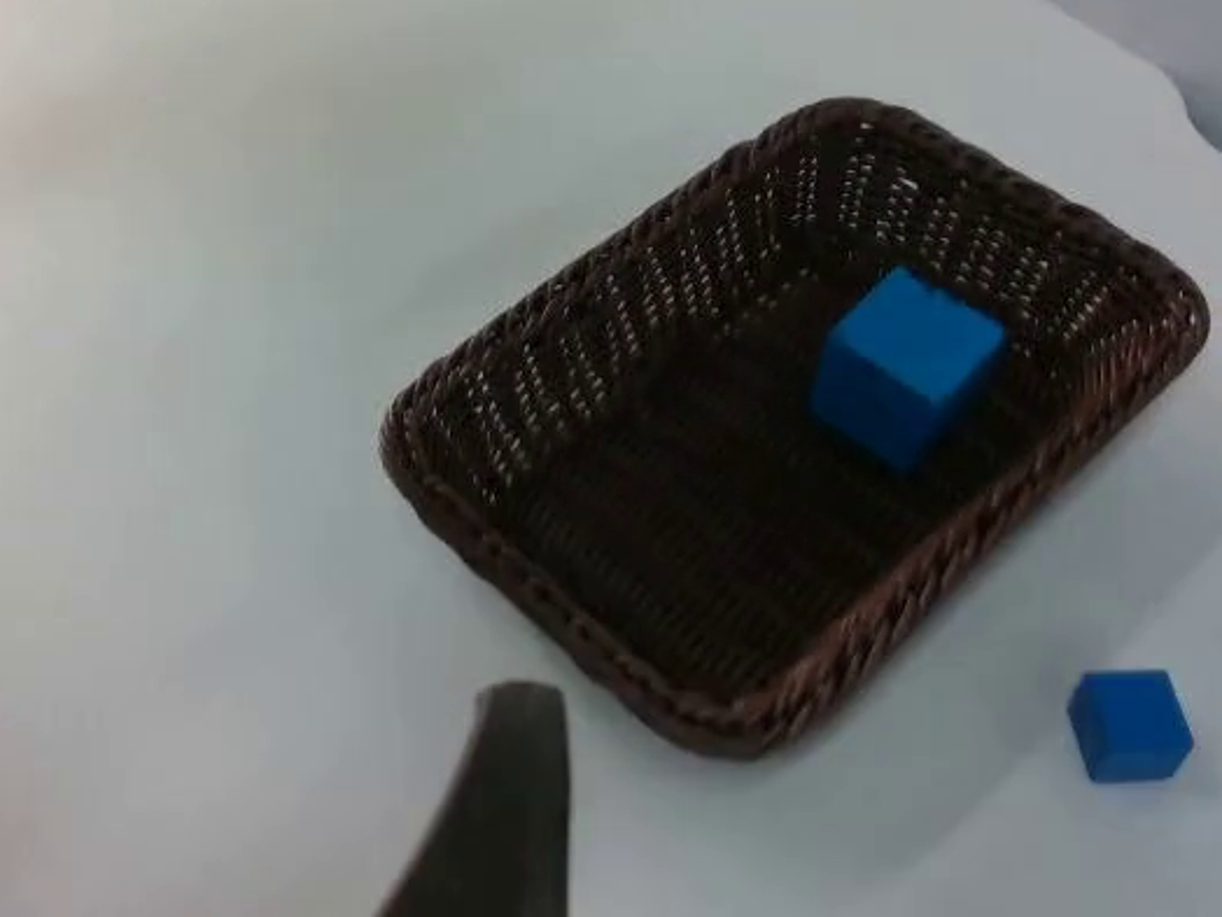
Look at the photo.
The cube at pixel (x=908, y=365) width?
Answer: 2.2 in
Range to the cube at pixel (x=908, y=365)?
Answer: 21.5 in
